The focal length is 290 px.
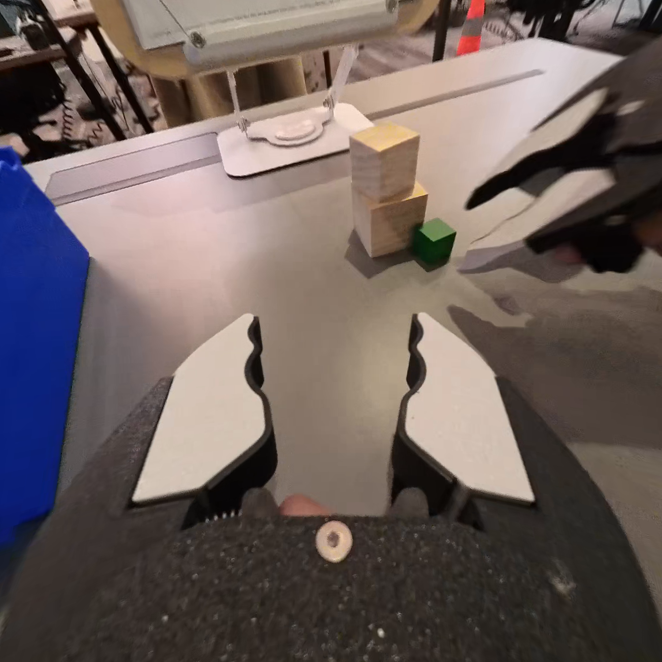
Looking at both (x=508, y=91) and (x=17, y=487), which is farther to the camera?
(x=508, y=91)

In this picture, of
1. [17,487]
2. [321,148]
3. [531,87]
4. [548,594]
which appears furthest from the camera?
[531,87]

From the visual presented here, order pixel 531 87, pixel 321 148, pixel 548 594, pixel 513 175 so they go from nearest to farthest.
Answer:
pixel 548 594
pixel 513 175
pixel 321 148
pixel 531 87

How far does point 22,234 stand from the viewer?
0.730 ft

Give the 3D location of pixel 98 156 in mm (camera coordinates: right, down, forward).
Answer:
(-373, -281, 491)

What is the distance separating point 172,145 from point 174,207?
0.647 ft

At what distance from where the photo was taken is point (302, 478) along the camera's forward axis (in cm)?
17.2

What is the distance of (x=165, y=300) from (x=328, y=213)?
18.7 centimetres

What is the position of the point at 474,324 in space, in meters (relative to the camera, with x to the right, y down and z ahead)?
(0.109, -0.004, 0.221)

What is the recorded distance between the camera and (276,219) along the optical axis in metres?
0.334

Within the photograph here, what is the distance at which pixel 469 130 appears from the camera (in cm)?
40.9

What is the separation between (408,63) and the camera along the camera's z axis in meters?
2.943

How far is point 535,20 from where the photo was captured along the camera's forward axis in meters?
2.175

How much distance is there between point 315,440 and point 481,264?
0.157 metres

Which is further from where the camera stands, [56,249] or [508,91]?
[508,91]

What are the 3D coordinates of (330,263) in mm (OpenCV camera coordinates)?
(0, -64, 281)

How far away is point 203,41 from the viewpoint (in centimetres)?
27.4

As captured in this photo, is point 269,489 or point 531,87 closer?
point 269,489

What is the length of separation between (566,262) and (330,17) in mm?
315

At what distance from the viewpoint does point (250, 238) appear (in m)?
0.318

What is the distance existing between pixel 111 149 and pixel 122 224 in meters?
0.247

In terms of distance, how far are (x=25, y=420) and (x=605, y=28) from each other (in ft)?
16.175

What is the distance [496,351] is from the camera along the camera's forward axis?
0.206 metres
